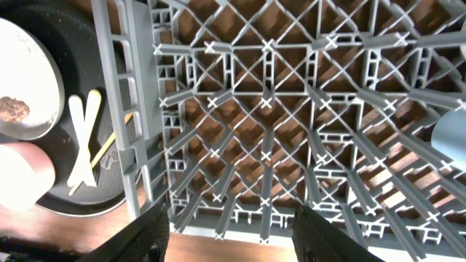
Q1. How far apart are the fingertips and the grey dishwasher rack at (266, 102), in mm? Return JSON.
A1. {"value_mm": 160}

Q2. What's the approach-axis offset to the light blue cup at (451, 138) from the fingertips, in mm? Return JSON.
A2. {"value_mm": 146}

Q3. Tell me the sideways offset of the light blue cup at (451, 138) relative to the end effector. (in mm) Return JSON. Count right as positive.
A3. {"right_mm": 226}

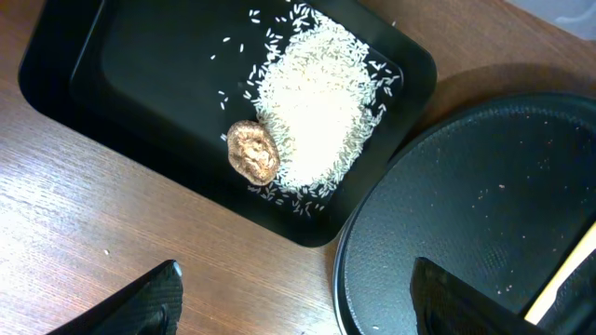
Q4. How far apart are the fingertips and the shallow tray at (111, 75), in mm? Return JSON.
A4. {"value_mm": 246}

